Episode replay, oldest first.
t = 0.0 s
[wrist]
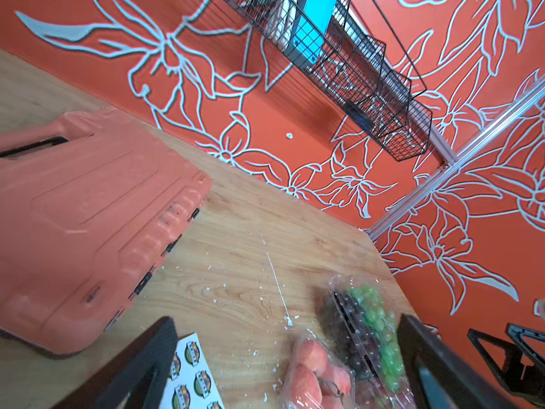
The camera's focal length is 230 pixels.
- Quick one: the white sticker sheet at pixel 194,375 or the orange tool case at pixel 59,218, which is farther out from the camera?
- The white sticker sheet
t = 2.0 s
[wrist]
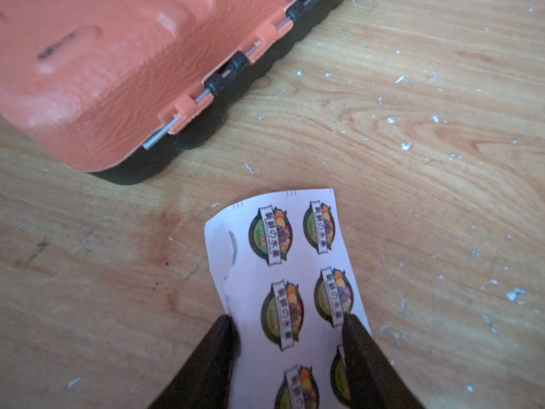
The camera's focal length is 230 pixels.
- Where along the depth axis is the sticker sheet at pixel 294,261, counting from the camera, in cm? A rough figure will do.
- About 9 cm
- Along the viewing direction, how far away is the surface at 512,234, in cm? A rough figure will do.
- About 10 cm
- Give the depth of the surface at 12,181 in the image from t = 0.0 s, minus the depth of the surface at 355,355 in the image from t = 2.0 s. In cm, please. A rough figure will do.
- 13 cm
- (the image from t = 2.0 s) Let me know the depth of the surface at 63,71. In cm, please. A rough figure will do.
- About 7 cm
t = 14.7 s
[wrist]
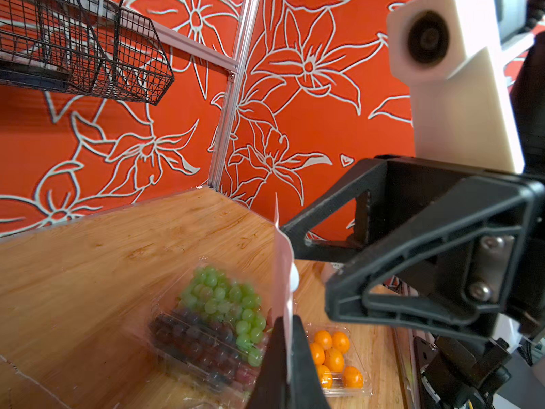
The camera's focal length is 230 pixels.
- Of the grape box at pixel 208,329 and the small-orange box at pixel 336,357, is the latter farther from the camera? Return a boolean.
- True
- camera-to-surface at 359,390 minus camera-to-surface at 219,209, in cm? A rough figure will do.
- About -38 cm
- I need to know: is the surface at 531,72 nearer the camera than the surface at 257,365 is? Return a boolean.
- True
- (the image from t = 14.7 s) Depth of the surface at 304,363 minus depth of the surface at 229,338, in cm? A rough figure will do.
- About -24 cm
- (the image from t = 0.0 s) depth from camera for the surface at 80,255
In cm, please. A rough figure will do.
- About 20 cm
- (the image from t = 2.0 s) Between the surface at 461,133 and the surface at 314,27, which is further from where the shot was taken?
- The surface at 314,27
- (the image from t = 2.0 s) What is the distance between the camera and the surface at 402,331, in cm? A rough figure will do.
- About 9 cm
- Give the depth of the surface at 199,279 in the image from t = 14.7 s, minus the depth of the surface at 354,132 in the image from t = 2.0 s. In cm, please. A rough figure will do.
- 24 cm
